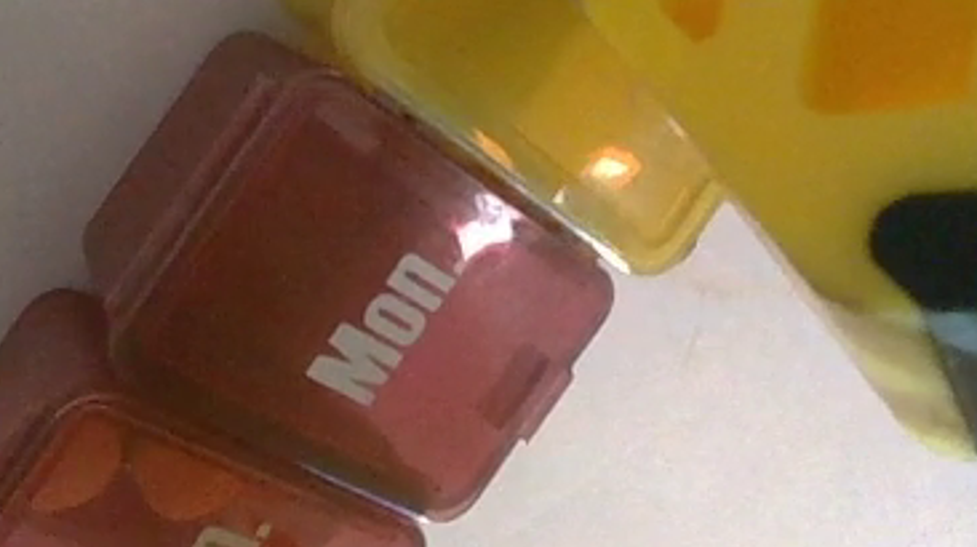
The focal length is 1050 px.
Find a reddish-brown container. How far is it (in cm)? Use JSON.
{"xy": [337, 300], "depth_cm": 8.5}
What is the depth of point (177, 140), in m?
0.088
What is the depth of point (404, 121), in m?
0.082
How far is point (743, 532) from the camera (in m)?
0.152
